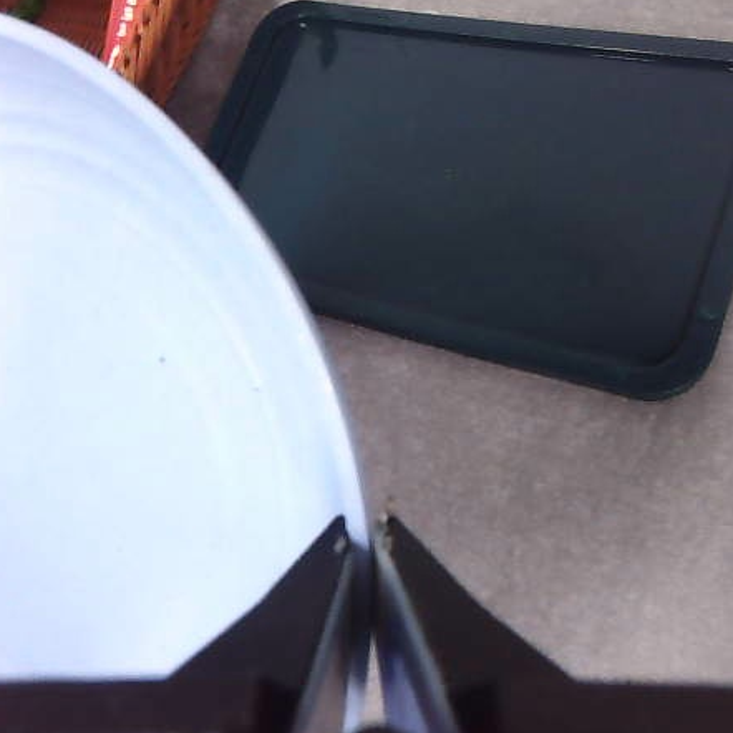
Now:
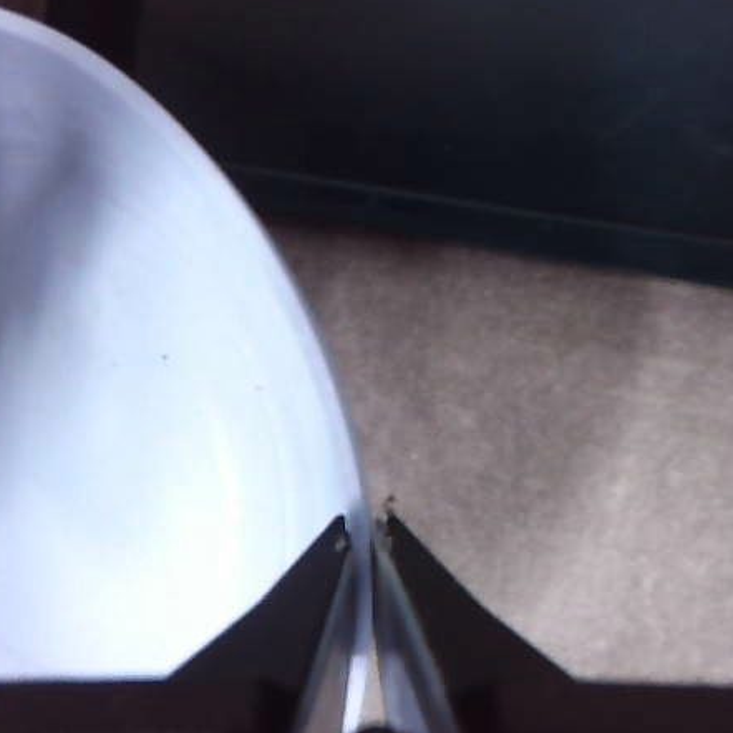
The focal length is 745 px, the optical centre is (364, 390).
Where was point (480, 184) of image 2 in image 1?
[445, 311]
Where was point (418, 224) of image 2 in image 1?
[406, 328]
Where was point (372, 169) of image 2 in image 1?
[382, 295]
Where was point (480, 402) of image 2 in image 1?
[428, 436]
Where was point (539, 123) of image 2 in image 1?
[482, 283]
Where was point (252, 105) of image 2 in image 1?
[315, 250]
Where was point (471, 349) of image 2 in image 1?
[428, 403]
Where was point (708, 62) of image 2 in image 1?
[573, 266]
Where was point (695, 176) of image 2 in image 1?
[562, 321]
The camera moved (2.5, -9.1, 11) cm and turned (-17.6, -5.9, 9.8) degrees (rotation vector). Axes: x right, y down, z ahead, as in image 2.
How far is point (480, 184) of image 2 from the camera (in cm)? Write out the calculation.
Match in image 1: (445, 311)
Lens distortion: small
With the camera's turn undone = (445, 311) rotated by (17.6, 5.9, -9.8) degrees = (498, 39)
Disparity in y = 39 − 184 = -145 px
Pixels from centre = 39 − 390 = -351 px
Depth = (focal length × move down − pixels from centre × move ahead) / disparity = (745 × (-9.1) − (-351) × 11) / (-145) = (-6779.5 − (-3861)) / (-145) = -2918.5 / (-145) = 20.1 cm
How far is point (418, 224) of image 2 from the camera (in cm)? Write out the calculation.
Match in image 1: (406, 328)
Lens distortion: small
With the camera's turn undone = (406, 328) rotated by (17.6, 5.9, -9.8) degrees = (457, 68)
Disparity in y = 68 − 224 = -156 px
Pixels from centre = 68 − 390 = -322 px
Depth = (focal length × move down − pixels from centre × move ahead) / disparity = (745 × (-9.1) − (-322) × 11) / (-156) = (-6779.5 − (-3542)) / (-156) = -3237.5 / (-156) = 20.8 cm
